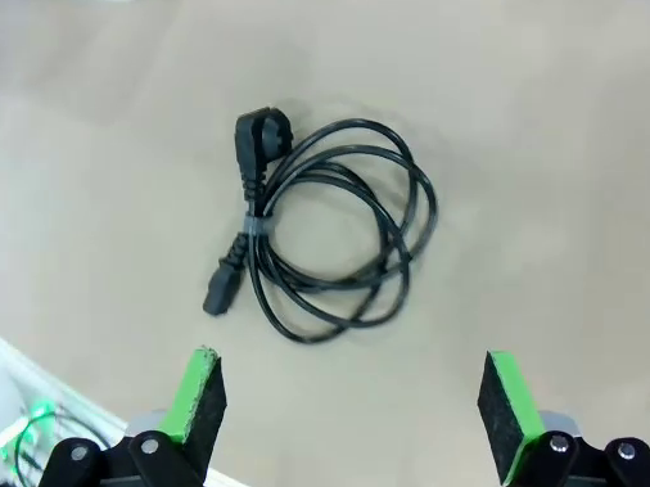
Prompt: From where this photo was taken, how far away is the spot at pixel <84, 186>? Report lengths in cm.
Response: 36.1 centimeters

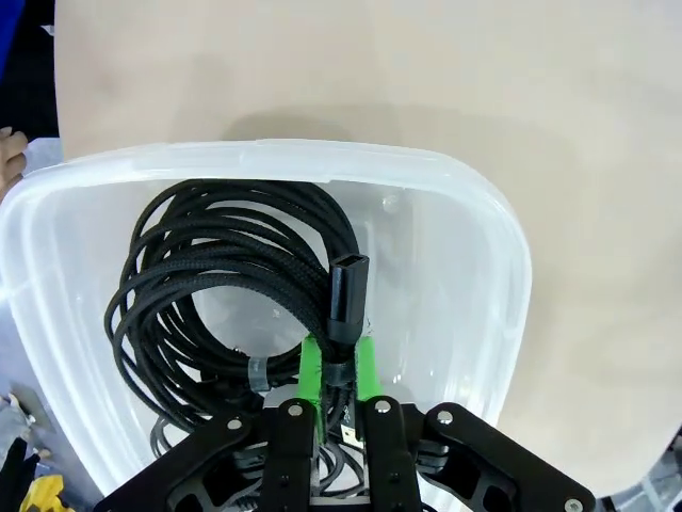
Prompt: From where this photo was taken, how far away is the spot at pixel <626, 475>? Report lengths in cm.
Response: 33.8 centimeters

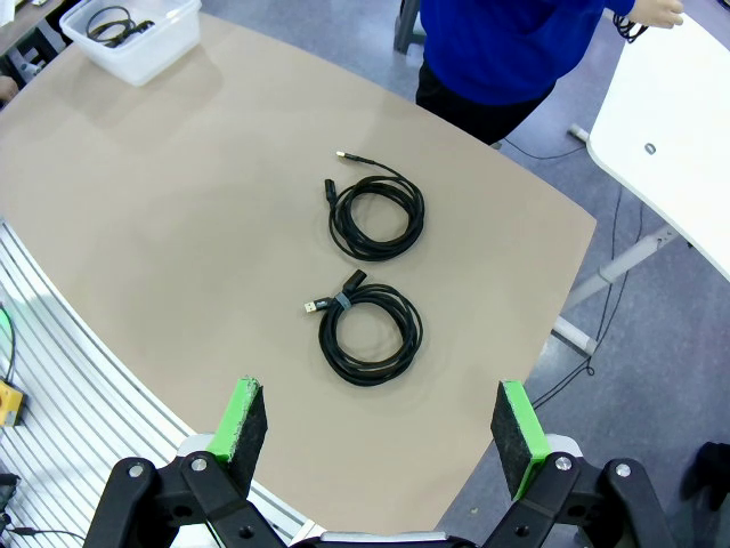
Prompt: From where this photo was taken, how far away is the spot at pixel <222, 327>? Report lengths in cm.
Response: 51.3 centimeters

